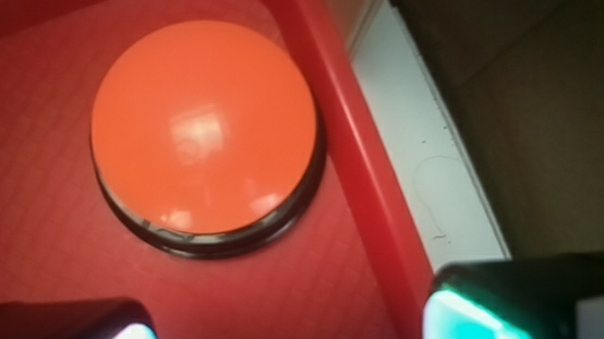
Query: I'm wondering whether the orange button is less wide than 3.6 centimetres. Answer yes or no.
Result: no
